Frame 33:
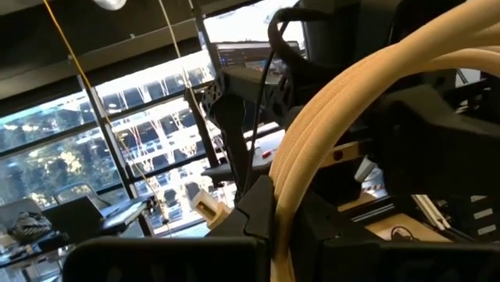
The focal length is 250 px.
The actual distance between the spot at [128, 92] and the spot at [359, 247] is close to 11.9 ft.
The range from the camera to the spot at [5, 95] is 9.7 ft.
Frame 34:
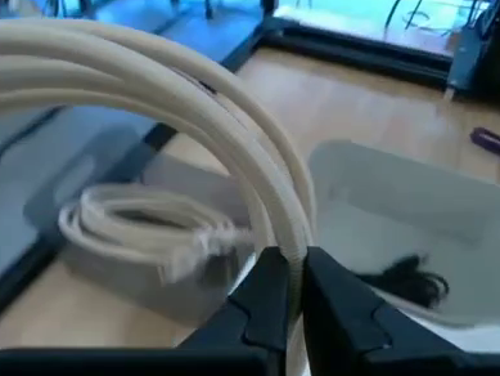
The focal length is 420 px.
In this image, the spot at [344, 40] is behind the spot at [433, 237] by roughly 0.9 ft.
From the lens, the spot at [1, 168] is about 1.6 ft away.
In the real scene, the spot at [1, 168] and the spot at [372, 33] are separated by 2.0 ft, point to point.
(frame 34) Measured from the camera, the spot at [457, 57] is 2.1 ft away.
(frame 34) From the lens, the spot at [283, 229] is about 0.3 ft away.
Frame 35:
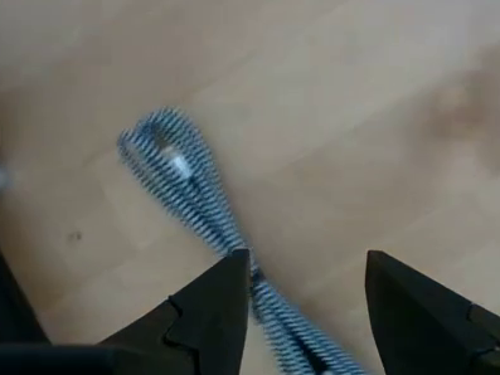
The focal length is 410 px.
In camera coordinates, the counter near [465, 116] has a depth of 0.6 ft.
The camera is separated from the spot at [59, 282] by 0.6 ft.
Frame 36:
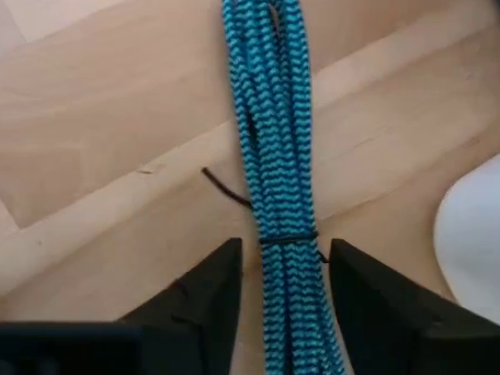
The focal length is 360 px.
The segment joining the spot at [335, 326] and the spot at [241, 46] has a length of 0.3 ft.
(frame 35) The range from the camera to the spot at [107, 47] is 0.6 ft.
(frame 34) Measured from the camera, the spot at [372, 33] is 2.3 ft away.
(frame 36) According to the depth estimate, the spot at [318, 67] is 0.4 ft from the camera.
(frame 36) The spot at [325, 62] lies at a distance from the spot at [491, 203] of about 0.2 ft.
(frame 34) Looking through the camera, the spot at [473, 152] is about 1.7 ft away.
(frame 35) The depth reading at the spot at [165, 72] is 0.6 ft.
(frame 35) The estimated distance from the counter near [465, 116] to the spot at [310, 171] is 0.2 ft.
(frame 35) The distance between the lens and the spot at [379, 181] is 0.6 ft.
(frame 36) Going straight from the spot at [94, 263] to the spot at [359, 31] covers 0.4 ft.
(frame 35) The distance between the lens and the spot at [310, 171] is 0.6 ft.
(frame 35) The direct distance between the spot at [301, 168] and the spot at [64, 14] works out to 0.4 ft.
